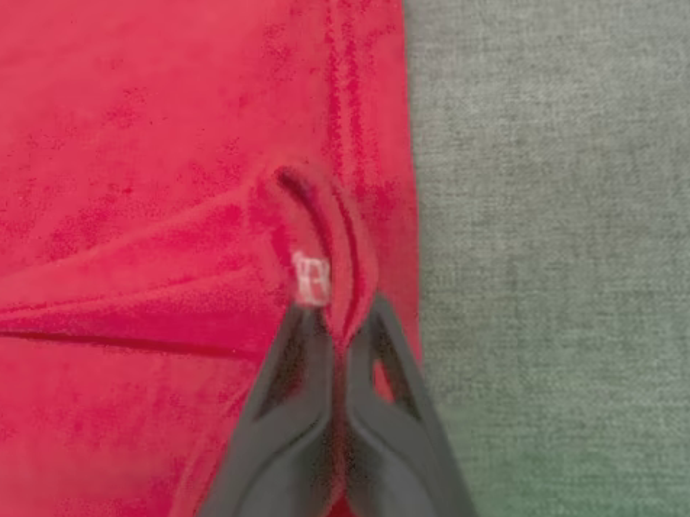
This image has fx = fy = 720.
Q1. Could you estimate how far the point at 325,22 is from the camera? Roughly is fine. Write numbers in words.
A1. seventeen centimetres

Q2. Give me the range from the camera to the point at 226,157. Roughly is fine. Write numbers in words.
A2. sixteen centimetres

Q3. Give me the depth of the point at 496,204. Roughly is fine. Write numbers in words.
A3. sixteen centimetres

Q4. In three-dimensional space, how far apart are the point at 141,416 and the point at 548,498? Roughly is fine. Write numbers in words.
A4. eight centimetres

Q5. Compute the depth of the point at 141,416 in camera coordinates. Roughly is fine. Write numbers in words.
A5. fourteen centimetres

